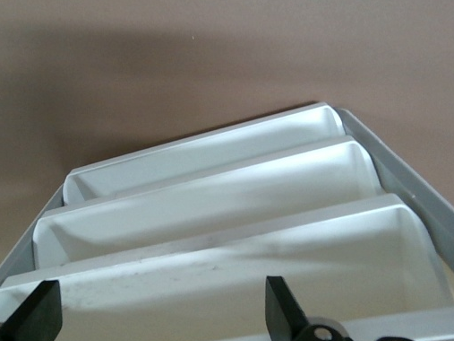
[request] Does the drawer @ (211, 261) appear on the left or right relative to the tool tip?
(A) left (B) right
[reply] B
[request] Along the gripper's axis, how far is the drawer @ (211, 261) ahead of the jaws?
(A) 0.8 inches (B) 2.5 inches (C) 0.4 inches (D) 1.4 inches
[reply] D
